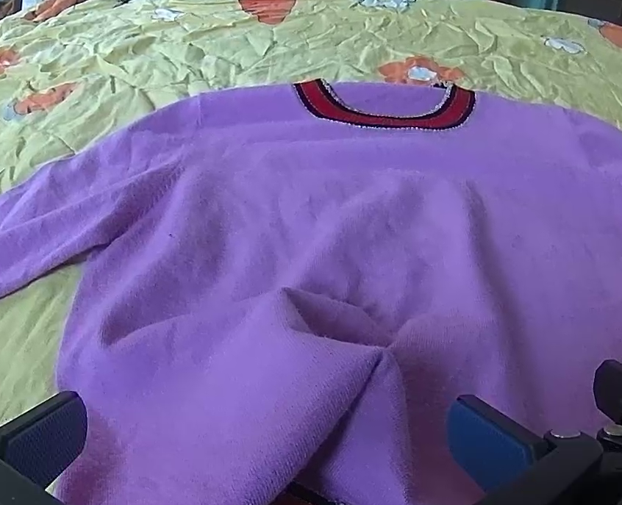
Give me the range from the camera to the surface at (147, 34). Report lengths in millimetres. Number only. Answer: 711
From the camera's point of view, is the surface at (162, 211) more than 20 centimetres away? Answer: yes
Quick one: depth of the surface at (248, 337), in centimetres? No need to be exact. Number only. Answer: 26
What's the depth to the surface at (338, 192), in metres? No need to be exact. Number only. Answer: 0.41
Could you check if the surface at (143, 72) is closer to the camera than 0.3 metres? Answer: no
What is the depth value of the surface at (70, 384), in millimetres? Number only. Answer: 279
